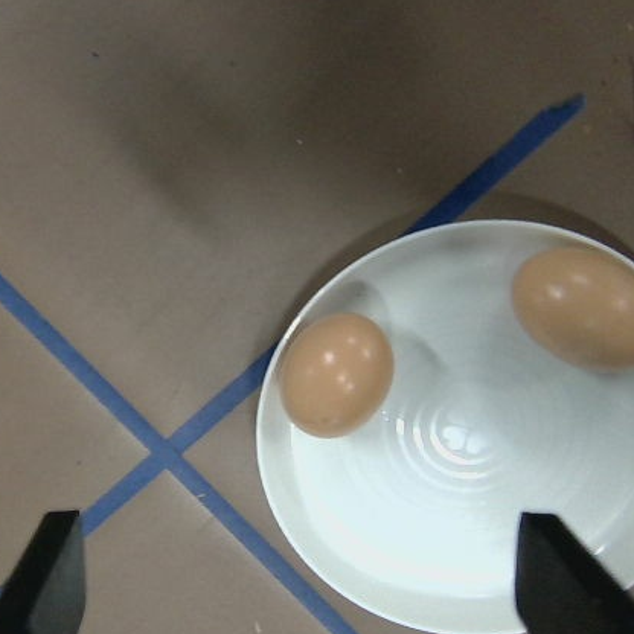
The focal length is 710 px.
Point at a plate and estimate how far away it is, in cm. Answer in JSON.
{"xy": [489, 430], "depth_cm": 30.2}
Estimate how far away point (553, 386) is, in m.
0.29
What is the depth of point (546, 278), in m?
0.26
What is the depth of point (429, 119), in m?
0.28
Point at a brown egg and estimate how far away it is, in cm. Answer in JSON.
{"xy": [337, 365], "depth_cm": 26.7}
